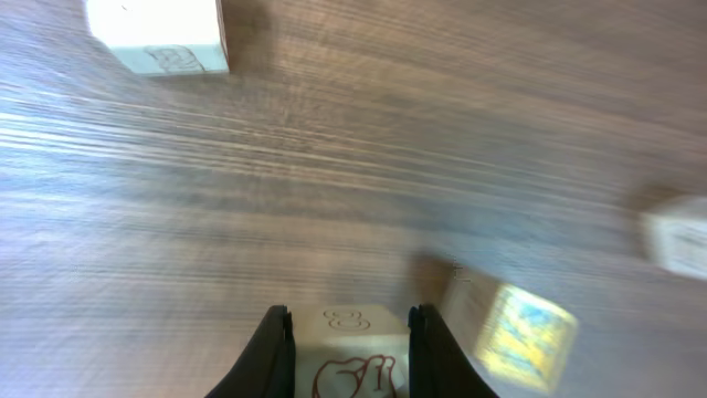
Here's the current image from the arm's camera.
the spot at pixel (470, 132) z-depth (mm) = 156
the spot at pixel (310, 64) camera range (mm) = 138
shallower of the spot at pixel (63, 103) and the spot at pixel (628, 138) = spot at pixel (63, 103)
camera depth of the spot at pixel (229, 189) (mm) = 133
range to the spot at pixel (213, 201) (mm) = 131
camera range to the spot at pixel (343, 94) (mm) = 142
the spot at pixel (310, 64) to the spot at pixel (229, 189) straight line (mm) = 57
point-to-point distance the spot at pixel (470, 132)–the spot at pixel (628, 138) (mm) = 89
